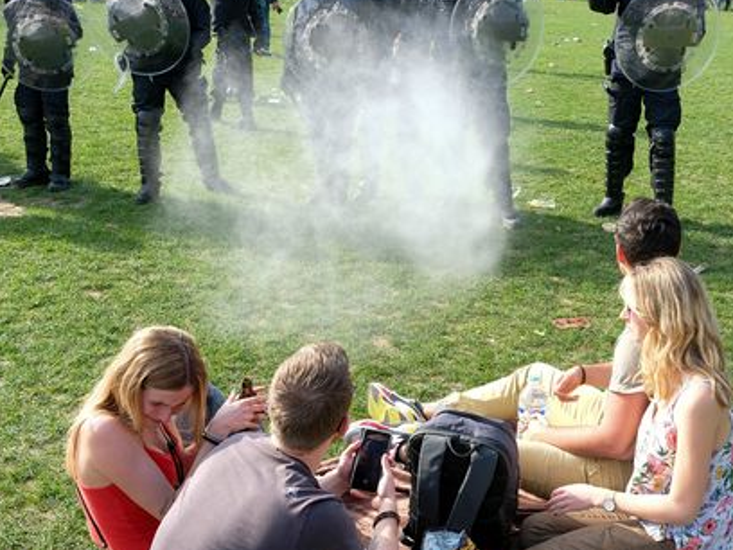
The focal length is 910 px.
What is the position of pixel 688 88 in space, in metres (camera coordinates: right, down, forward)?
(5.06, -2.93, 13.95)

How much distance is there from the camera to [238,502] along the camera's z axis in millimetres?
2280

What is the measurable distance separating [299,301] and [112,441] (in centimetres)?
303

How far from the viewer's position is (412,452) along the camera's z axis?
10.4 feet

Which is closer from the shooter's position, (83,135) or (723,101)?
(83,135)

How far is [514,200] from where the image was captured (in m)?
7.89

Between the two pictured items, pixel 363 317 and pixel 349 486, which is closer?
pixel 349 486

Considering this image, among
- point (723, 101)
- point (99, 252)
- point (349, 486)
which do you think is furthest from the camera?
point (723, 101)

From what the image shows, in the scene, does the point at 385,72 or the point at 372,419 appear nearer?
the point at 372,419

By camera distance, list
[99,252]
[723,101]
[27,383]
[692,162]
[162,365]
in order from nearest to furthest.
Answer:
1. [162,365]
2. [27,383]
3. [99,252]
4. [692,162]
5. [723,101]

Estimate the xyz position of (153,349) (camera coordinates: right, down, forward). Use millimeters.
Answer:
(-615, 218, 2701)

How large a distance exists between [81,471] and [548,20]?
23810 mm

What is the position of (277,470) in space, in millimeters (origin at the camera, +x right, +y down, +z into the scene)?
(-222, 492, 2303)

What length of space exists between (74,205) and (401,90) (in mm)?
2820

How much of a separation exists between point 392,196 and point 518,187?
1.30 meters

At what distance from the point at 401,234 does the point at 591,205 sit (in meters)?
1.85

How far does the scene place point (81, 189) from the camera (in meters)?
8.13

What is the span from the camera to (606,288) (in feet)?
19.2

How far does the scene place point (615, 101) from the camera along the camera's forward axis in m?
6.92

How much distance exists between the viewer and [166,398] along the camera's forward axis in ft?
8.95

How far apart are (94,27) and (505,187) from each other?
3435 mm

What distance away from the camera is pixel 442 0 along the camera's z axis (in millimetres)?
6847

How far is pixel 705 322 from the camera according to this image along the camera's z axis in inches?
109
